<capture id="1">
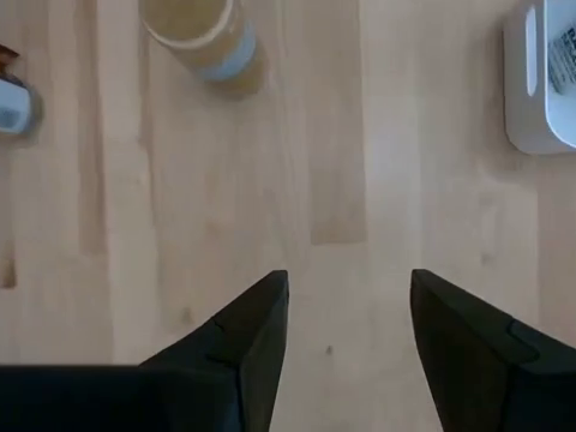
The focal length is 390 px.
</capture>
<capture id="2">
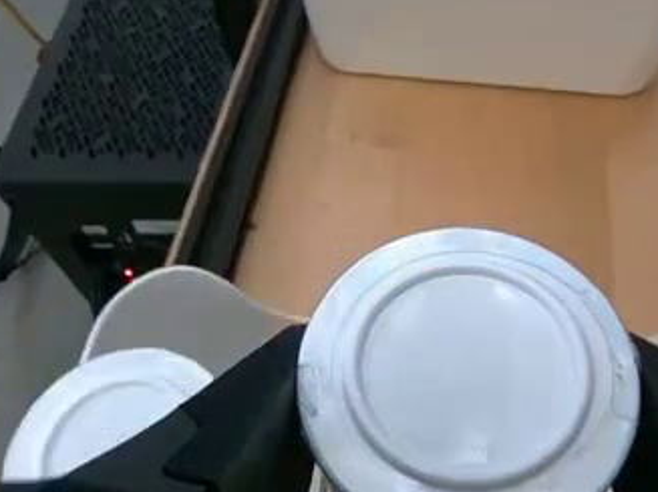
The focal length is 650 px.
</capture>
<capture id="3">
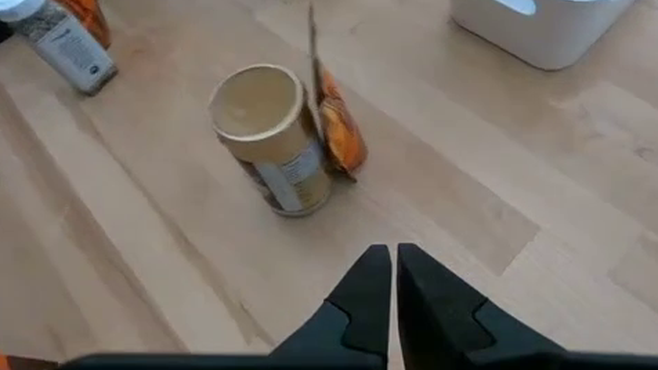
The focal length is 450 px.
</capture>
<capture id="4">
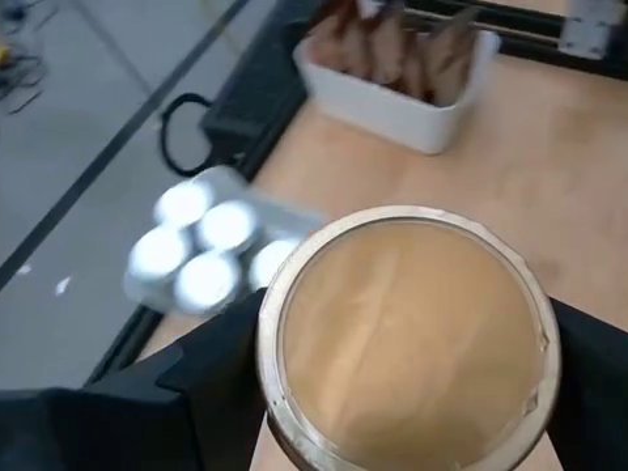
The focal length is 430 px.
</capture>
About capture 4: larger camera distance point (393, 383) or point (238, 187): Point (238, 187)
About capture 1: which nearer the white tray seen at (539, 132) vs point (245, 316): Point (245, 316)
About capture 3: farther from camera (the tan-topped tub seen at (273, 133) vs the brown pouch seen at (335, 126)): The brown pouch
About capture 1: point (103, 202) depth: 36.4 centimeters
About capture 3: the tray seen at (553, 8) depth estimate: 31.1 centimeters
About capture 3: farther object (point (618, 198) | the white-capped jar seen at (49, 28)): The white-capped jar seen at (49, 28)
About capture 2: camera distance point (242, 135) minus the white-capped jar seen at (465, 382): 22.2 centimeters
